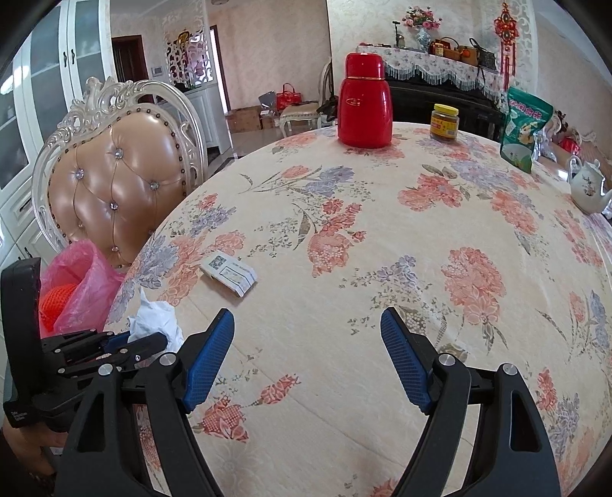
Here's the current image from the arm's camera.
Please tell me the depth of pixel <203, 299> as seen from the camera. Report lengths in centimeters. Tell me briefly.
Maybe 23.4 centimeters.
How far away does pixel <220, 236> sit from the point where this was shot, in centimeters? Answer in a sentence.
The camera is 30.7 centimeters from pixel <220, 236>.
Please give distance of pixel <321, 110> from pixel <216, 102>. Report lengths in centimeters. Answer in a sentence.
It's about 150.5 centimeters.
